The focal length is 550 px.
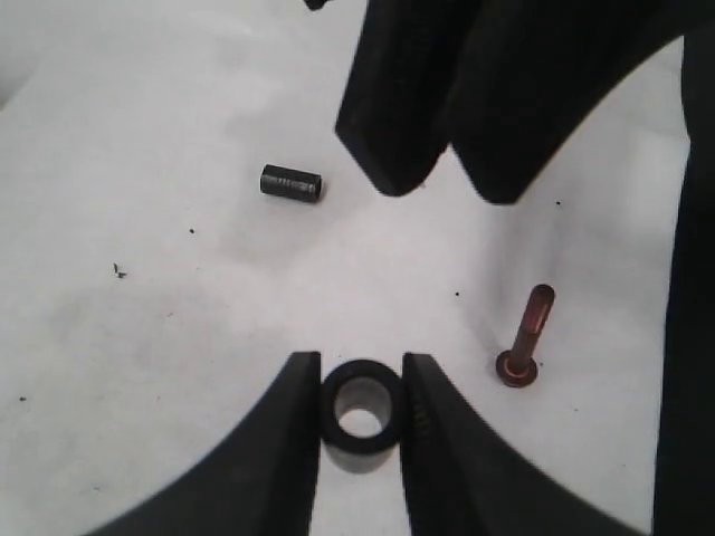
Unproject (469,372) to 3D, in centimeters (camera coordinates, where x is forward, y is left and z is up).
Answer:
(27.8, -5.6, -6.5)

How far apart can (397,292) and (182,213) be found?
0.130 meters

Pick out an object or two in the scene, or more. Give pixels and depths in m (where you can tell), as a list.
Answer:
- copper bolt [525,336]: 0.254 m
- black sleeve [360,409]

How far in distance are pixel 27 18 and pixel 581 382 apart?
0.423 metres

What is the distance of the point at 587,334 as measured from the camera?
11.37 inches

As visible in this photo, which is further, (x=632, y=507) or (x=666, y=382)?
(x=666, y=382)

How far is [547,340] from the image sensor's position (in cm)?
28.7

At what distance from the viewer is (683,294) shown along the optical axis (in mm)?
301

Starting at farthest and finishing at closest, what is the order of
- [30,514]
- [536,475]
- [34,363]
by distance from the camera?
[34,363] → [30,514] → [536,475]

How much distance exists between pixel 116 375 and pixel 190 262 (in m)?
0.067

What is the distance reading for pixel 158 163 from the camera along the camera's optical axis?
1.089ft

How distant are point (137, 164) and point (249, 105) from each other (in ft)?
0.257

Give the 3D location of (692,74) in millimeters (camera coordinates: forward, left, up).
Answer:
(378, -226, 115)

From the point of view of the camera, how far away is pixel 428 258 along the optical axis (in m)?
0.307

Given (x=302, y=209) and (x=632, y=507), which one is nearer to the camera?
(x=632, y=507)

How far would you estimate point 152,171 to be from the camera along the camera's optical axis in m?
0.329

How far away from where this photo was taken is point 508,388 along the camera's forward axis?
10.83 inches

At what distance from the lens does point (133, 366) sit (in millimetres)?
275
